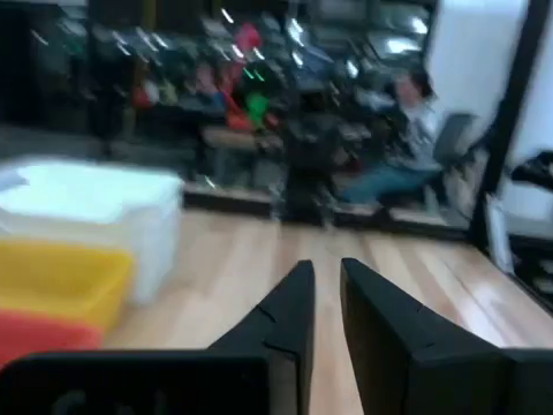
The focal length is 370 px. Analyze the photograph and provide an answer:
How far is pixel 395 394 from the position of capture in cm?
6.3

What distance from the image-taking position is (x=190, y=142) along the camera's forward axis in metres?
4.442

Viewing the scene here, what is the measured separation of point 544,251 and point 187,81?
411.1 centimetres

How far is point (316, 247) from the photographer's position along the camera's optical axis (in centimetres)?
66.6

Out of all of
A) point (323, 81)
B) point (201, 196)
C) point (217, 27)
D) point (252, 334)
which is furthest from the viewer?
point (217, 27)

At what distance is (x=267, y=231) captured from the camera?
716 millimetres

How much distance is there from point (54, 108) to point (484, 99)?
5.019 metres

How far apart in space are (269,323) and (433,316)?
3.1 cm

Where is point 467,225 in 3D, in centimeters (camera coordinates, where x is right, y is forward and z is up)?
(42.4, 81.0, -4.0)

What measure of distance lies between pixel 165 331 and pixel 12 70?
551.0 centimetres

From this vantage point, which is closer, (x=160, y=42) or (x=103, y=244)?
(x=103, y=244)

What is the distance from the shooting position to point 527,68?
26.40 inches

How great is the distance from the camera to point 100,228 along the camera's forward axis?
1.290ft

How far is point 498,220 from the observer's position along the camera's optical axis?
2.320ft

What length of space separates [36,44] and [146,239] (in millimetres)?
5244

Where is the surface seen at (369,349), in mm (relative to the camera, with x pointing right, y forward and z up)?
(19, 76, -30)

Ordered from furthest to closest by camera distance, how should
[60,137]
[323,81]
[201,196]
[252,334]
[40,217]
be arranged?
1. [60,137]
2. [201,196]
3. [323,81]
4. [40,217]
5. [252,334]

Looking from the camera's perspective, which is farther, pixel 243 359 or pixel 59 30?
pixel 59 30

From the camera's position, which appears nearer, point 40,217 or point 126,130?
point 40,217

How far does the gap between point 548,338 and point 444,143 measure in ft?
7.559

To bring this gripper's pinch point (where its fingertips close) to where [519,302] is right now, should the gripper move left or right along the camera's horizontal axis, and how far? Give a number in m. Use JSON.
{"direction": "right", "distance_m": 0.351}

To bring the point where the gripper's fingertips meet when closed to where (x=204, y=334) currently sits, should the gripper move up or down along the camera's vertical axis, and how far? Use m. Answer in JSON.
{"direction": "down", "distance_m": 0.115}

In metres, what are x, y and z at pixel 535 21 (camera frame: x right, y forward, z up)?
(0.465, 0.649, 0.335)

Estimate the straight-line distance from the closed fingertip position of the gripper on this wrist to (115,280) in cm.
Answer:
30.0

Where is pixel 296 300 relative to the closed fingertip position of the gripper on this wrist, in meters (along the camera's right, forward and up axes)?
(-0.010, -0.032, 0.001)

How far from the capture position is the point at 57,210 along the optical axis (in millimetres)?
407

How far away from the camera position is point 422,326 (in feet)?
0.211
